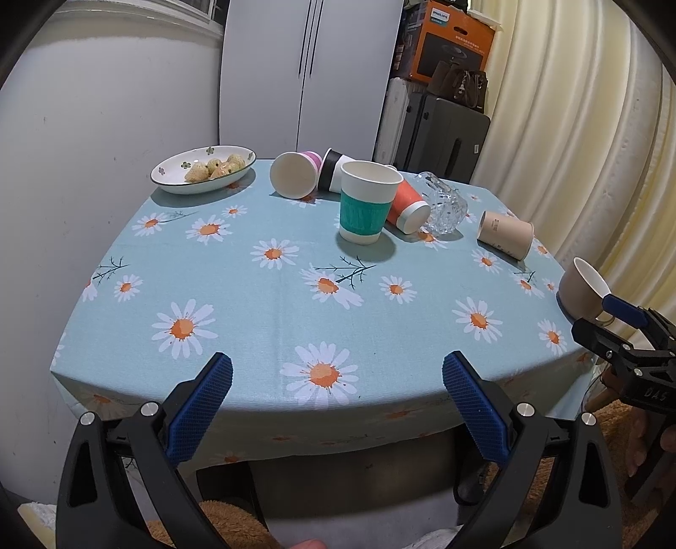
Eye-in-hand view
Sweeping your eyes left to right across the picture, which one do you see second, the plain brown paper cup located at column 505, row 233 or the pink cup located at column 294, row 172?
=> the plain brown paper cup
If a divider is placed between the teal-banded cup located at column 369, row 183 and the plain brown paper cup located at column 505, row 233, on which side of it in the image does the teal-banded cup located at column 369, row 183 end up, right or left?
=> left
